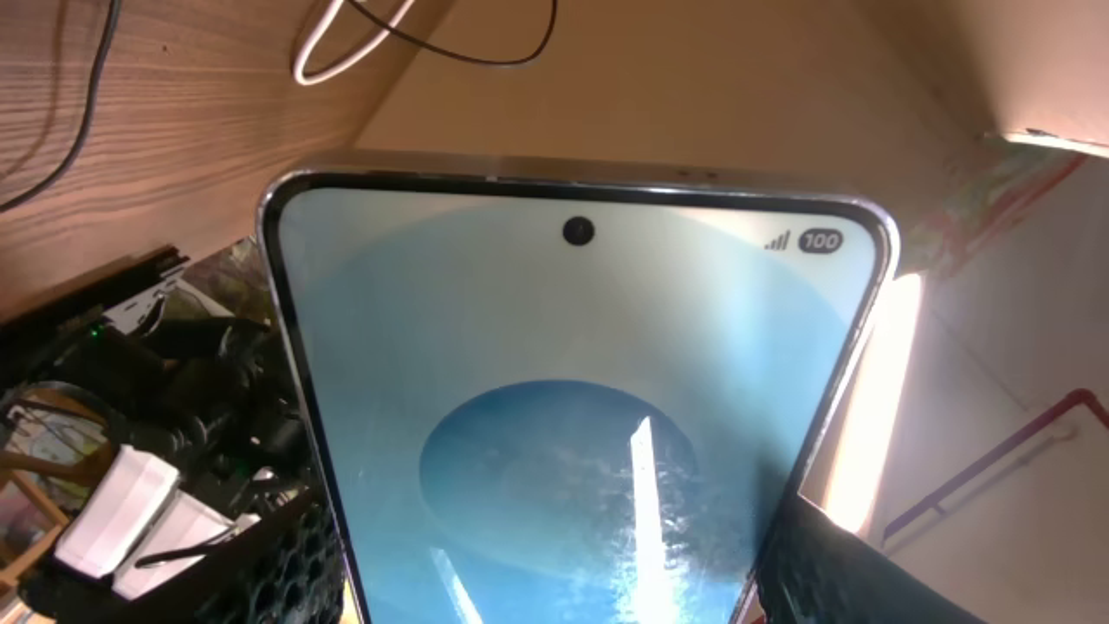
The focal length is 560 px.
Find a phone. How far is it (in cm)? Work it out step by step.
Pixel: (576, 326)
Endpoints: (300, 389), (841, 389)
Apparent size = 841 − 300 = 541 px
Real size ≈ 7.1 cm
Distance from the camera = focal length × real size ÷ apparent size = 560 × 7.1 ÷ 541 = 7.3 cm
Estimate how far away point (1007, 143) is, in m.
0.861
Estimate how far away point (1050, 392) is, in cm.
234.0
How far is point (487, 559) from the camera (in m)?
0.092
